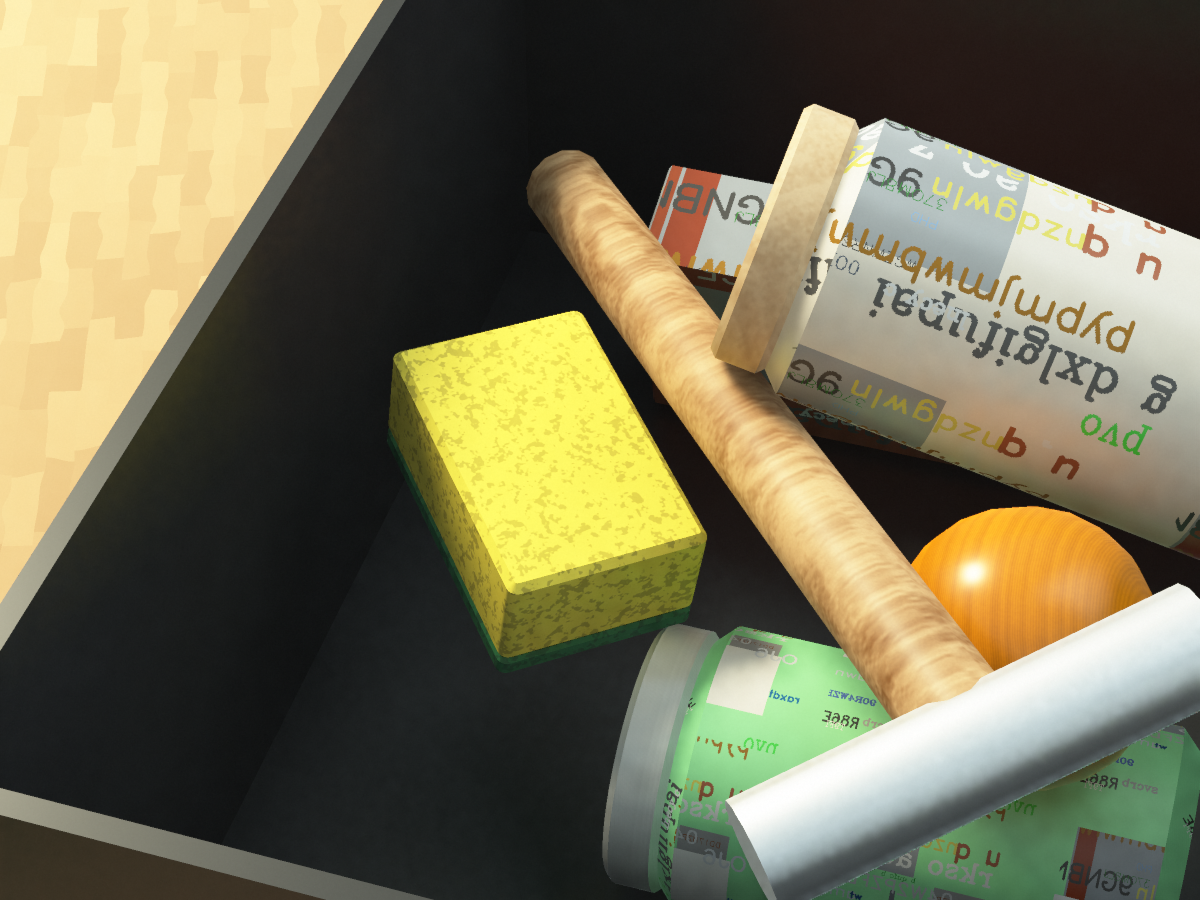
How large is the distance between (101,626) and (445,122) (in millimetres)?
240

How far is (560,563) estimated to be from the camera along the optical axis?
2.051 feet

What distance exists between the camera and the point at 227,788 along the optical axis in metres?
0.690

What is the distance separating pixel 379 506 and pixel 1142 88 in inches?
10.68

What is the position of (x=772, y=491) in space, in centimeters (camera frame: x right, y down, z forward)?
(4.2, 1.0, 60.3)

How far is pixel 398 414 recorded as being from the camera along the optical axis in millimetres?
674

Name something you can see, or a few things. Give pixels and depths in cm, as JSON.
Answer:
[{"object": "jar", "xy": [980, 321], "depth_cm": 59.6}]

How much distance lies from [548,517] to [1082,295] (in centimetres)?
14.6

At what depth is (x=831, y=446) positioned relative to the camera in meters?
0.808

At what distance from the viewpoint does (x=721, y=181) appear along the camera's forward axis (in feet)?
2.491

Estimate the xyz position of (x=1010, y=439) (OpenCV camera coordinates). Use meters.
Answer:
(0.101, -0.003, 0.608)

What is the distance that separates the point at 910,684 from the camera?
1.770ft

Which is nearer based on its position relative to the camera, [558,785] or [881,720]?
[881,720]

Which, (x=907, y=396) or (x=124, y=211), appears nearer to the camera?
(x=907, y=396)

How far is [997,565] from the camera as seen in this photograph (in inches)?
22.62

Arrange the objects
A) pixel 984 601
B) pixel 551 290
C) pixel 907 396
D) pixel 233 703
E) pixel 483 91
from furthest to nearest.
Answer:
pixel 551 290 > pixel 483 91 > pixel 233 703 > pixel 907 396 > pixel 984 601

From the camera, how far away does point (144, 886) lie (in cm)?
49.9

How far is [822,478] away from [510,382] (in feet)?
0.338
